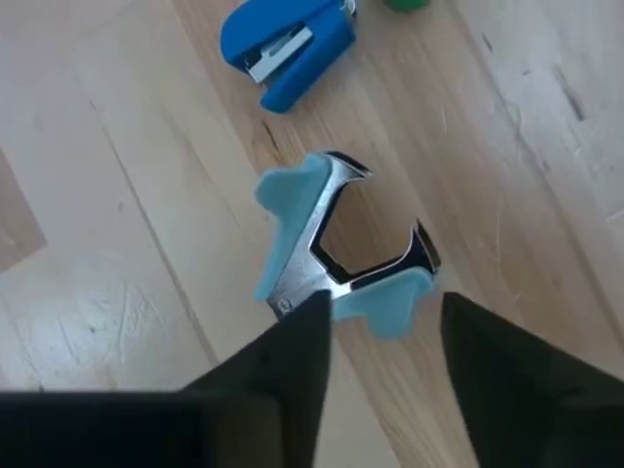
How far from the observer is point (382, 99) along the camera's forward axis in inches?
4.99

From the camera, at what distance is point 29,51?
6.41 inches

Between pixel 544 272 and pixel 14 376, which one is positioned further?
pixel 14 376

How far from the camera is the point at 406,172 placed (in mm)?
127

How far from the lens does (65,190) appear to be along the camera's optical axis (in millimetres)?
163

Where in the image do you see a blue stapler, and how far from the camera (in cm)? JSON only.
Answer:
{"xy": [289, 46], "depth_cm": 11.9}

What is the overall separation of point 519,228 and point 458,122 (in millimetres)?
36

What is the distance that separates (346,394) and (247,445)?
0.10m

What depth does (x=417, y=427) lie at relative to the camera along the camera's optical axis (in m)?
0.13

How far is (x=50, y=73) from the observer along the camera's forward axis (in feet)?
0.53

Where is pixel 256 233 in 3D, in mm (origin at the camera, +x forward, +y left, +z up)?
(143, 18, 0)

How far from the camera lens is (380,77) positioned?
0.415 feet

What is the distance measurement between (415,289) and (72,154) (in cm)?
13.4

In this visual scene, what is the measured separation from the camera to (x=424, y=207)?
126mm

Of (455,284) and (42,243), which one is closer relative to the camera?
(455,284)

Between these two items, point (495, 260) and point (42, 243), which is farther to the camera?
point (42, 243)

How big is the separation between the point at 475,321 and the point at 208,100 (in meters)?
0.11

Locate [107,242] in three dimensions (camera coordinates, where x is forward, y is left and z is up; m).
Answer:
(0.160, 0.074, -0.003)
